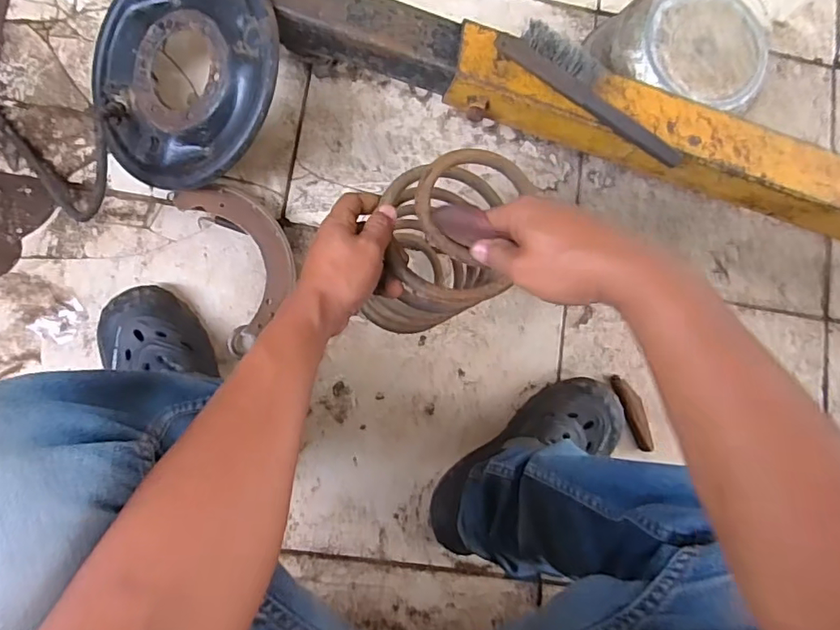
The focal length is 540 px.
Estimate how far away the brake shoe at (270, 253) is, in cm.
69.8
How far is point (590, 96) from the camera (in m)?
0.574
